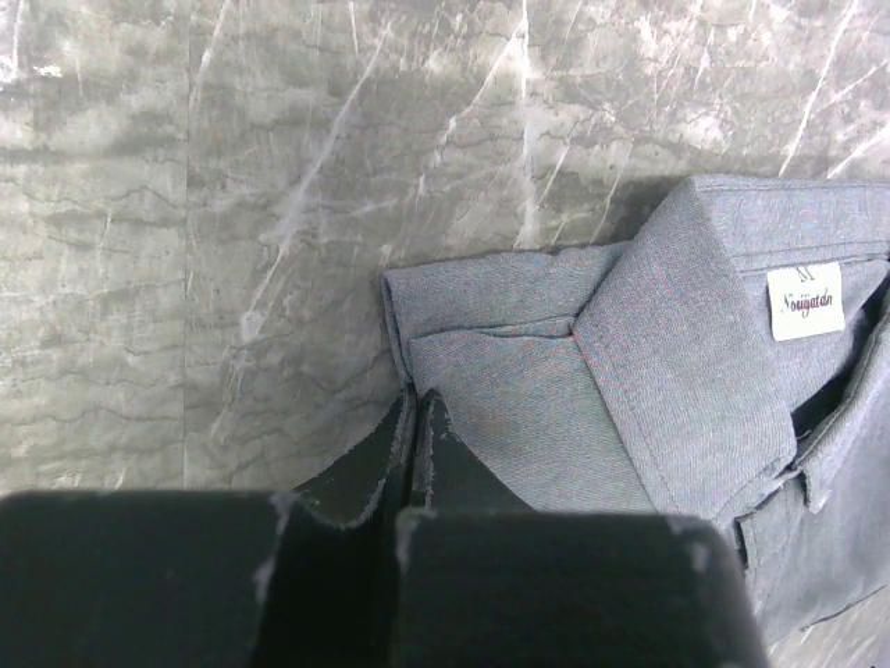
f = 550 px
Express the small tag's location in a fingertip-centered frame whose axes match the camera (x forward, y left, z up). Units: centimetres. (4.2, -13.4, 3.3)
